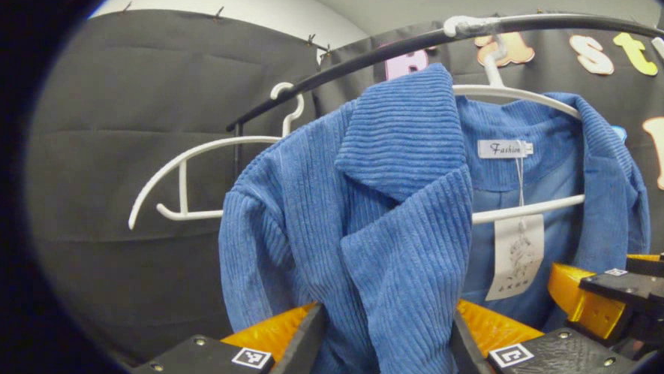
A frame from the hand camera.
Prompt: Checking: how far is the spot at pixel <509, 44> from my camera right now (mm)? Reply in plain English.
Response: The spot at pixel <509, 44> is at a depth of 579 mm.

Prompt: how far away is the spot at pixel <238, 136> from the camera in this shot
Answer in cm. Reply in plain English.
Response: The spot at pixel <238, 136> appears at a camera distance of 47.4 cm.

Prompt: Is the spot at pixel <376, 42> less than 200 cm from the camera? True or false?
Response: true

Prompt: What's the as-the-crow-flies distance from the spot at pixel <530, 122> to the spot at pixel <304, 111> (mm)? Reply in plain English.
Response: As the crow flies, the spot at pixel <530, 122> to the spot at pixel <304, 111> is 1063 mm.

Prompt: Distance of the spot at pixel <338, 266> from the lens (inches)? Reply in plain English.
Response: The estimated depth of the spot at pixel <338, 266> from the camera is 5.0 in.

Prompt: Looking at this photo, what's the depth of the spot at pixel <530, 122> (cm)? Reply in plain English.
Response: The range from the camera to the spot at pixel <530, 122> is 15.5 cm.

